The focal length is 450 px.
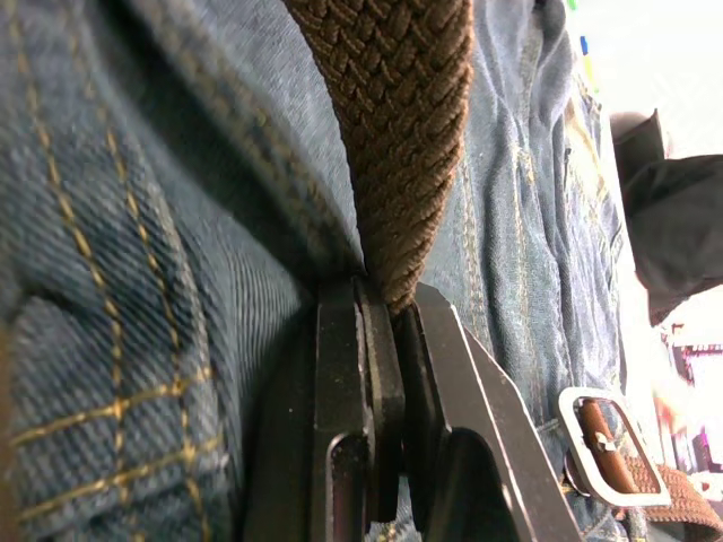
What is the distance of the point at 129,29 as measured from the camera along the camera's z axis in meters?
0.067

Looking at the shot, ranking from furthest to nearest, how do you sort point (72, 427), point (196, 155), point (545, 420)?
point (545, 420) → point (196, 155) → point (72, 427)

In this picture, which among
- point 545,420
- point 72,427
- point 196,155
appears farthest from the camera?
point 545,420

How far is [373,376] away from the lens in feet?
0.208

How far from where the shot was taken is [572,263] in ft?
0.875

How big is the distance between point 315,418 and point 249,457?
0.046 feet

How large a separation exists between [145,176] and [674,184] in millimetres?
1070

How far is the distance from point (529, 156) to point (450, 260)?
12.3 cm

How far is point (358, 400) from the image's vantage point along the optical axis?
0.058m

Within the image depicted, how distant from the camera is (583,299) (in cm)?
27.5

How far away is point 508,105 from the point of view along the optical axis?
0.229m

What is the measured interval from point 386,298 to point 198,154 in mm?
41

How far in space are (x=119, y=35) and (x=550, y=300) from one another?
0.206 meters

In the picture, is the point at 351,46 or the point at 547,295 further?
the point at 547,295

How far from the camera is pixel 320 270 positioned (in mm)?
90

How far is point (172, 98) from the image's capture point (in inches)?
2.86

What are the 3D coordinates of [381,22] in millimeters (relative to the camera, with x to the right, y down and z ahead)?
(4, -34, 60)

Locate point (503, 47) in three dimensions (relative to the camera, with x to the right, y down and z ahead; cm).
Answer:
(8.2, -12.3, 24.3)

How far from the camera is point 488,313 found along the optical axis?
16.9 cm

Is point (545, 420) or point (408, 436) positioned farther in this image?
point (545, 420)

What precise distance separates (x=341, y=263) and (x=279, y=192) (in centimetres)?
1.9

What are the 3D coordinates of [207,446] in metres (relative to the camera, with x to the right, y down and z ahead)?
(-0.019, 0.023, 0.057)
